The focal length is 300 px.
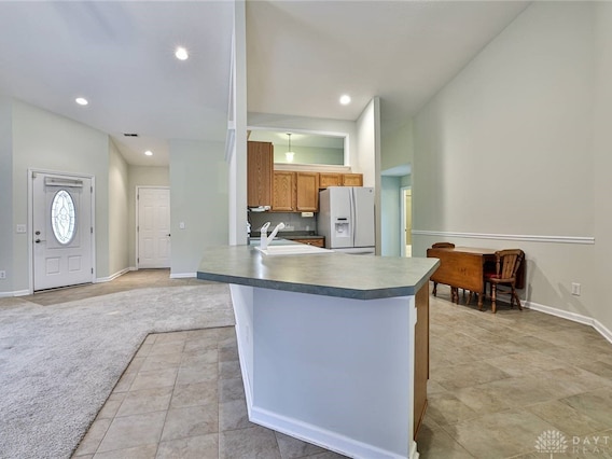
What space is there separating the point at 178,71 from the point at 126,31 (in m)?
0.80

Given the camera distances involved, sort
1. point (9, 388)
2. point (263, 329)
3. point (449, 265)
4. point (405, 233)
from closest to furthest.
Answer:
point (263, 329), point (9, 388), point (449, 265), point (405, 233)

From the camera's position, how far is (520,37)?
12.0ft

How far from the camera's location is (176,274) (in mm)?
6396

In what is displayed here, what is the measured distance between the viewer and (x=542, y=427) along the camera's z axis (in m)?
1.56

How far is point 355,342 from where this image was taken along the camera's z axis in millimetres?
1337

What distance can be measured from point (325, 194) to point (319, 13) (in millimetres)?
2450

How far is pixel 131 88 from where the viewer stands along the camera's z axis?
4618mm

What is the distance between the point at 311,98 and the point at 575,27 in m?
3.33

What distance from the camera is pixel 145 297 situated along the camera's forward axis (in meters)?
4.65

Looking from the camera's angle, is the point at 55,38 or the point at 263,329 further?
the point at 55,38

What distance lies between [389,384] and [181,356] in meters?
1.95

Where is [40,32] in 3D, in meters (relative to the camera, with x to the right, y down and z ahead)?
(-3.05, -2.26, 3.54)

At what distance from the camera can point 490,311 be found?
3.57 meters

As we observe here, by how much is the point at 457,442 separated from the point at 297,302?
1.04m

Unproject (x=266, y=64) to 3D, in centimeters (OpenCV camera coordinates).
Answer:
(-54, -230, 424)

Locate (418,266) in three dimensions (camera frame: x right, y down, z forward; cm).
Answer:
(58, 19, 156)

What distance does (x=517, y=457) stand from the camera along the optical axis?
4.48 ft

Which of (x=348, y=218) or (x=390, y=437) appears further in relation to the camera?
(x=348, y=218)

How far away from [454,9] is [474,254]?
9.39 feet

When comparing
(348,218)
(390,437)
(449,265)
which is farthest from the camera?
(348,218)

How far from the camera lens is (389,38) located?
3848 mm

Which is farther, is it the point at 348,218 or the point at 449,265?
the point at 348,218
